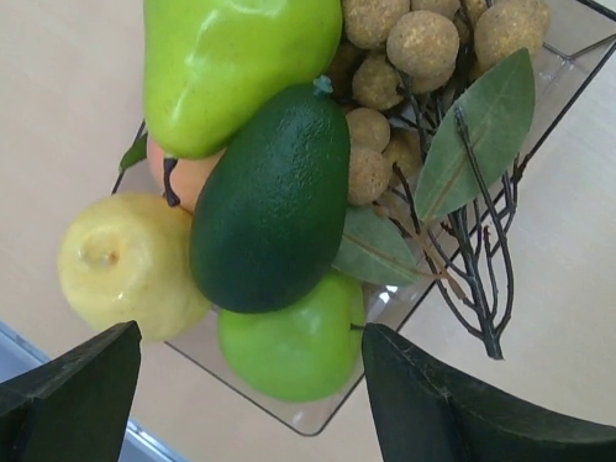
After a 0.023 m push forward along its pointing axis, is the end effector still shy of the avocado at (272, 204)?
Yes
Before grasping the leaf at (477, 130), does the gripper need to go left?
No
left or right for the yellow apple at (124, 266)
left
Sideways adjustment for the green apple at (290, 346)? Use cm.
right 1.6
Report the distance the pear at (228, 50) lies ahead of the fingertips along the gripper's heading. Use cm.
8.3
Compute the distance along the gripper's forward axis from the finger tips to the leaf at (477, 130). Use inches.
2.8
